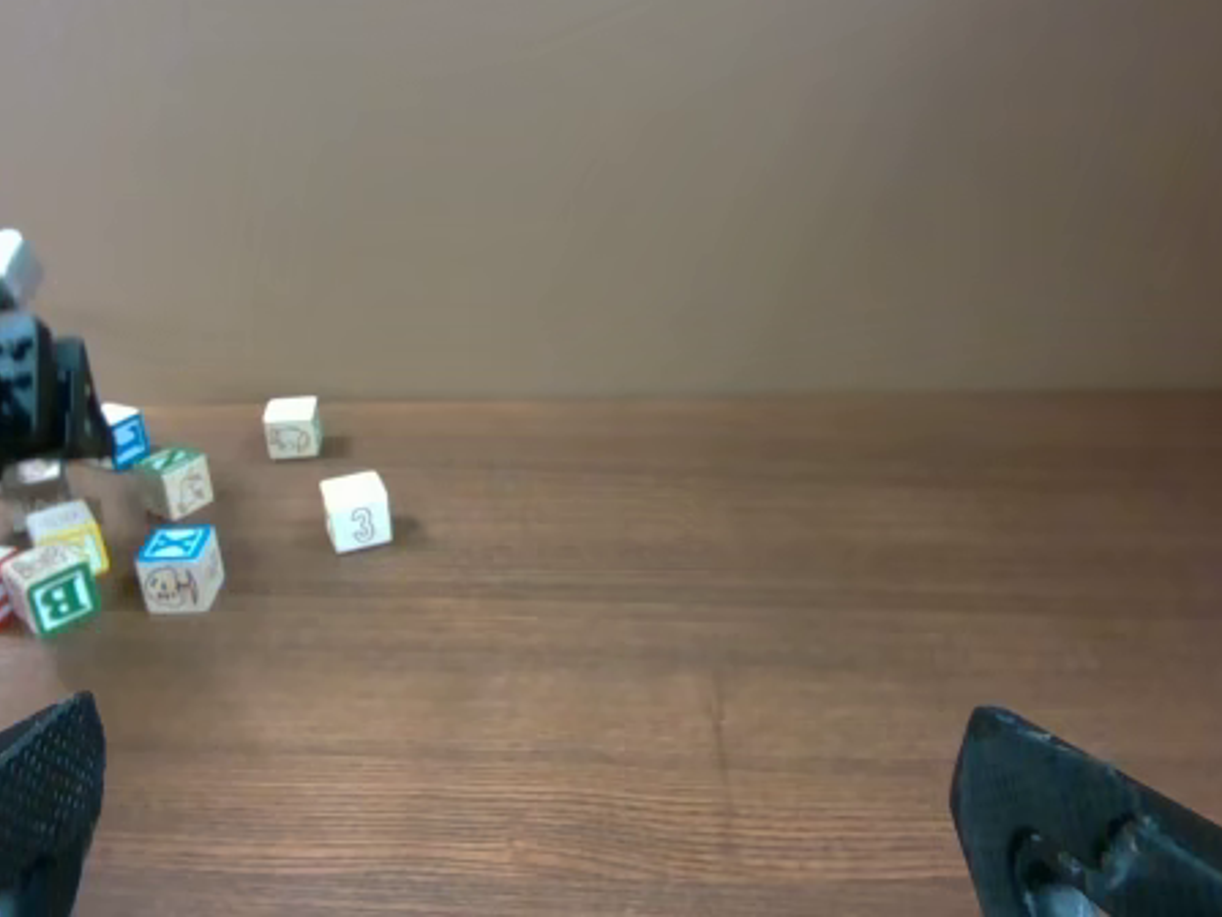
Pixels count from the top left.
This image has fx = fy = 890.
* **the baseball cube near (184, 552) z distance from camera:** 411 mm
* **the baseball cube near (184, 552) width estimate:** 38 mm
